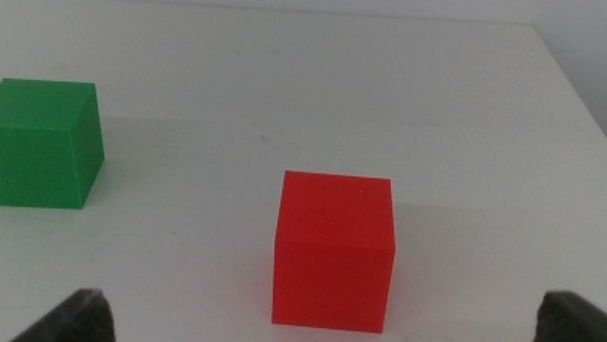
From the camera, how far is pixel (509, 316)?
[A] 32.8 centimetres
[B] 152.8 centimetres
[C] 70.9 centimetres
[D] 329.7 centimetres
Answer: [A] 32.8 centimetres
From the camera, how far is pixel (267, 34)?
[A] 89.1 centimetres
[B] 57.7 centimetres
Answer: [B] 57.7 centimetres
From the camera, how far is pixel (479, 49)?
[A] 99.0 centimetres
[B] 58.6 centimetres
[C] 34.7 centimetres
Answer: [B] 58.6 centimetres
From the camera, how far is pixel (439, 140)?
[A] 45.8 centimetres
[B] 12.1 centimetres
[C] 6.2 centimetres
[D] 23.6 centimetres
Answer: [A] 45.8 centimetres
